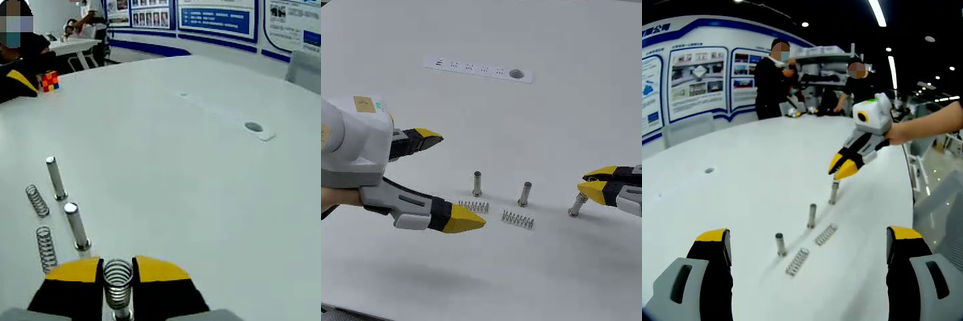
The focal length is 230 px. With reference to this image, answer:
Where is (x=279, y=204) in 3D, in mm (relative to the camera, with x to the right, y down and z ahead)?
(159, 57, 266)

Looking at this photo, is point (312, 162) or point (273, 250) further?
point (312, 162)

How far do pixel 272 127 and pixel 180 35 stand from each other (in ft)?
8.840

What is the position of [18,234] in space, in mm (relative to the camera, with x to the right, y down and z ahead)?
(-153, 85, 207)

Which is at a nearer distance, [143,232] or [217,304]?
[217,304]

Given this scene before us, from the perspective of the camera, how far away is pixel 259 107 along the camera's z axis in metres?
0.535

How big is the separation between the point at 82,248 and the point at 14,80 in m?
0.208

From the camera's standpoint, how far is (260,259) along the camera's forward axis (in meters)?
0.203

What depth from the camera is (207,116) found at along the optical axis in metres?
0.473

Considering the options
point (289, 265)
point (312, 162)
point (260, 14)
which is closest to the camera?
point (289, 265)

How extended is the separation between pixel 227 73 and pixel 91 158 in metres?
0.700

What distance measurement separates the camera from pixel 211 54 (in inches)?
95.84

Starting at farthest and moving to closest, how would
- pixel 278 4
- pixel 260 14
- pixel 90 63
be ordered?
pixel 90 63 > pixel 260 14 > pixel 278 4

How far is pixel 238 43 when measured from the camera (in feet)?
6.787

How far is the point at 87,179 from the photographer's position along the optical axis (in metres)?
0.292

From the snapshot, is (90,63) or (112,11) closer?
(90,63)

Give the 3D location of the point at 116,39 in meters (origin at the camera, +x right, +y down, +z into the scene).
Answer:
(-0.773, -2.349, 3.885)

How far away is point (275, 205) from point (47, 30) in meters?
4.864

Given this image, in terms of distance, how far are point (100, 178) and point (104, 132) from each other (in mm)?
131

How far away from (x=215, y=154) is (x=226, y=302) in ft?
0.753

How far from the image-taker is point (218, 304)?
16.6cm

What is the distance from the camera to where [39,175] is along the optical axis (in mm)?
293

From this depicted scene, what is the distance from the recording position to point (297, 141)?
0.406 meters
